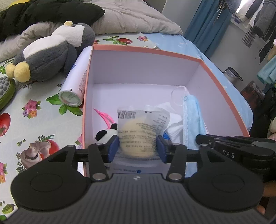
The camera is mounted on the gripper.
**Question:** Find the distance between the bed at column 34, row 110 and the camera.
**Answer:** 24 centimeters

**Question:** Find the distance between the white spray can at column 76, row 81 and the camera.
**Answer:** 26 centimeters

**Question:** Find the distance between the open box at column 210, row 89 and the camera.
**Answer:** 31 centimeters

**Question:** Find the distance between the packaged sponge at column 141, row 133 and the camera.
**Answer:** 14 centimeters

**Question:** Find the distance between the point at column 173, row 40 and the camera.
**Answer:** 67 centimeters

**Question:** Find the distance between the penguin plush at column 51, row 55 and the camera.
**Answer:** 24 centimeters

